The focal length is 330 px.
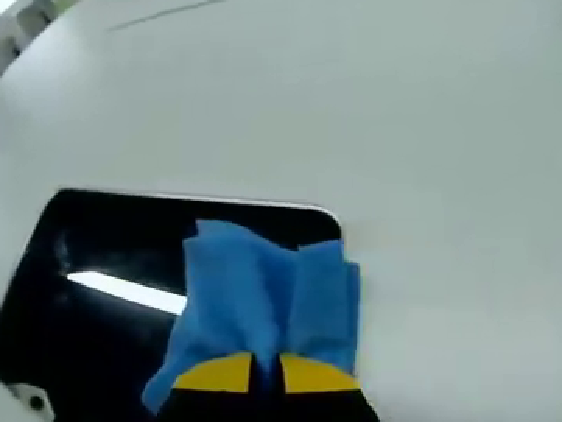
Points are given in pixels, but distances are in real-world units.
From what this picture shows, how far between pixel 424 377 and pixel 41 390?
8.17 inches

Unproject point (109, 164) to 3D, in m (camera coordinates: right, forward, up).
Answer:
(-0.132, 0.228, 0.037)

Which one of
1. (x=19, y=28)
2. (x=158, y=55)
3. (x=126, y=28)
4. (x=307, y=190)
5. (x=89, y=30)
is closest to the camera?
(x=307, y=190)

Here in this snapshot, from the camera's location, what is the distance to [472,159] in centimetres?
16.4

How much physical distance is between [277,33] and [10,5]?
5413 millimetres

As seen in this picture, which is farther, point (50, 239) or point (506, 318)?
point (50, 239)

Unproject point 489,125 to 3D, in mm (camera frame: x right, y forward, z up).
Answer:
(134, 173, 53)

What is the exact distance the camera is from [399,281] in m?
0.141

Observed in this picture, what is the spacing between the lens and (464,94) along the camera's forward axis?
0.190 meters

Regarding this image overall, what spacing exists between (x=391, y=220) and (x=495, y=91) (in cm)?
13.6

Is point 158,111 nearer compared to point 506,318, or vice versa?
point 506,318

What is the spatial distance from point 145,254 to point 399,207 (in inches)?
5.44

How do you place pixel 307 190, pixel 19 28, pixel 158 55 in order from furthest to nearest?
pixel 19 28
pixel 158 55
pixel 307 190

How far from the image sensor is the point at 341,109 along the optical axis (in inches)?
7.98

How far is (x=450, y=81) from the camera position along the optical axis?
198 mm

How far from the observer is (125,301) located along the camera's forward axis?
0.517ft

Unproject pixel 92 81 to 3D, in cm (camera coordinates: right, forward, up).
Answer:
(-22.1, 32.2, 15.6)

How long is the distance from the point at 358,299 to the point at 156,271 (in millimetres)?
104

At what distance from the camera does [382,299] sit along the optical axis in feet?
0.455

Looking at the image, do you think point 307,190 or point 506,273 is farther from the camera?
point 307,190

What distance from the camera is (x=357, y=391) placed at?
83 mm

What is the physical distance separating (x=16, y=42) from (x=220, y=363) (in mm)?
5342

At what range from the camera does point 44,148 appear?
0.275 metres
